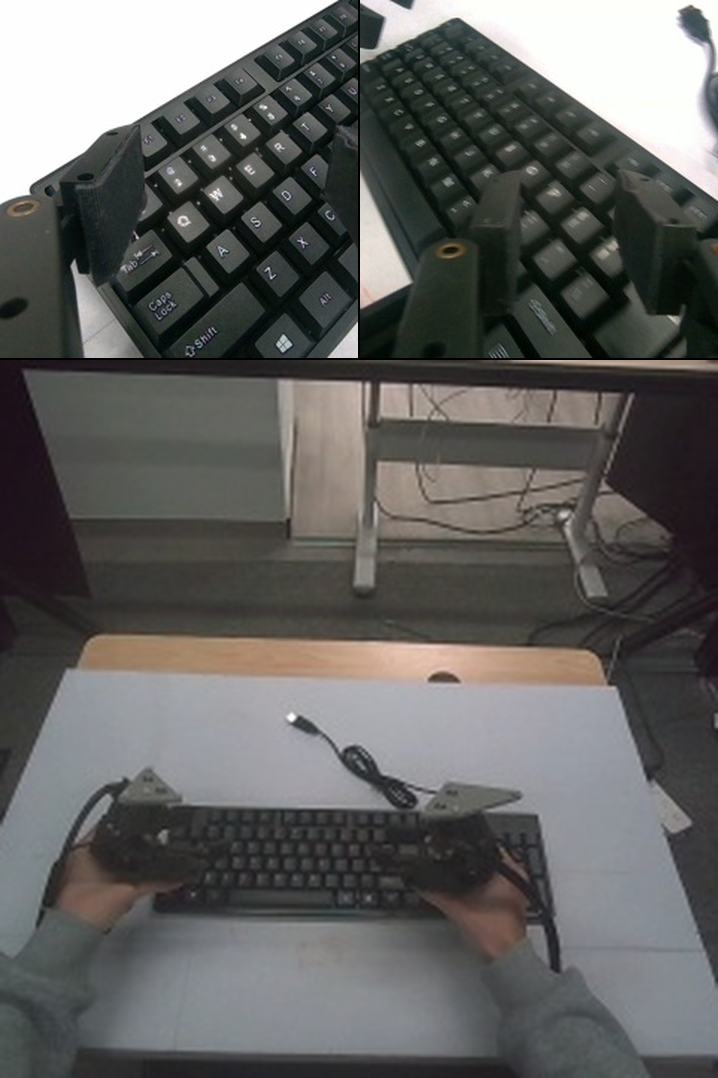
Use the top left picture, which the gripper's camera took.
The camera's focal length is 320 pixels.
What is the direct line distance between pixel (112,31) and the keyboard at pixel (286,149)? 13.3 cm
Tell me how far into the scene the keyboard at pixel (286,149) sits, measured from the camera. 14.6 cm
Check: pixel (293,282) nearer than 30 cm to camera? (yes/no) yes
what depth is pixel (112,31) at 20.4 cm
